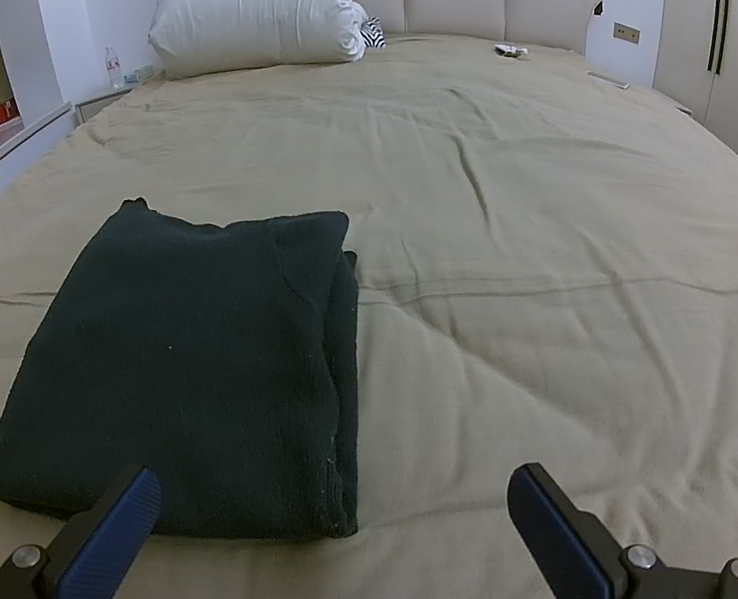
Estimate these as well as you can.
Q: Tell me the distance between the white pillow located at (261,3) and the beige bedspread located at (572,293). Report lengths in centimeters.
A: 113.6 cm
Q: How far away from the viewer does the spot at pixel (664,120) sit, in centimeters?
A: 87.6 cm
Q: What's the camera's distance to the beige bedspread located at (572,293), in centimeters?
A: 33.2 cm
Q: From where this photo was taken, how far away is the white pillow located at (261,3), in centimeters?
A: 96.2 cm
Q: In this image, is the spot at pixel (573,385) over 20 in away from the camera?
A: no
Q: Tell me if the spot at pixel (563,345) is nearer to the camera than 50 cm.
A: yes
